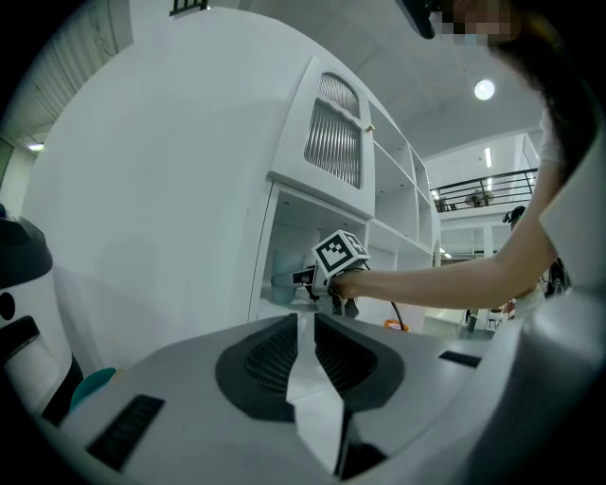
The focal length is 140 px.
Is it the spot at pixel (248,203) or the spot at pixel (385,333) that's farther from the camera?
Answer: spot at pixel (248,203)
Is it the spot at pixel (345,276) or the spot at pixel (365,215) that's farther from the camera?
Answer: spot at pixel (365,215)
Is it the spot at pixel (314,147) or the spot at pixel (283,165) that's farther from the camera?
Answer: spot at pixel (314,147)
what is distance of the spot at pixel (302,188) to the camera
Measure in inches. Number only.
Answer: 10.6
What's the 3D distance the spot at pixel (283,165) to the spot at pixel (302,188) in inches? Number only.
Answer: 2.2
